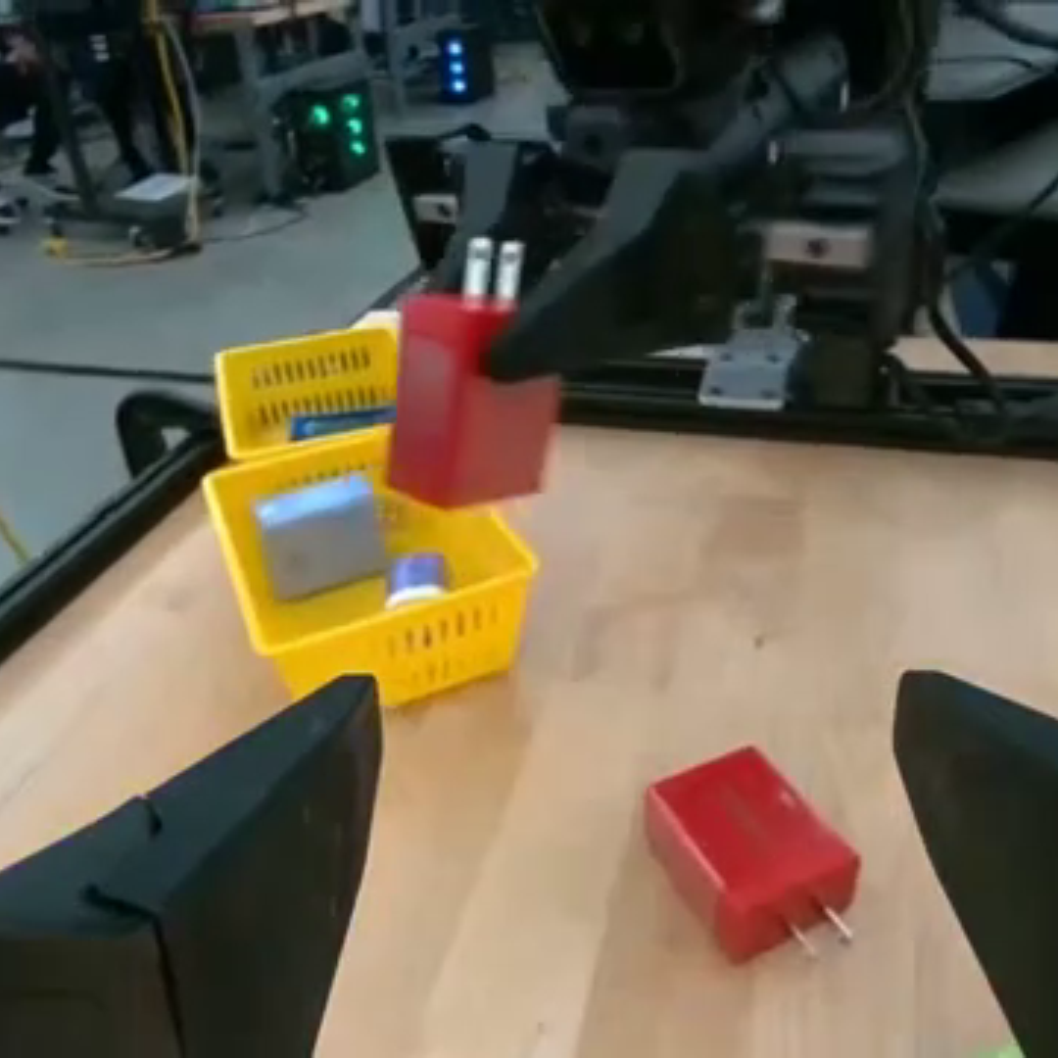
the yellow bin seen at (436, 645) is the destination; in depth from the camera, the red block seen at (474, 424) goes farther
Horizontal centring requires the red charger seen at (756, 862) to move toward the left.
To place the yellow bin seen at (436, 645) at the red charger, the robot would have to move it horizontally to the right in the image.
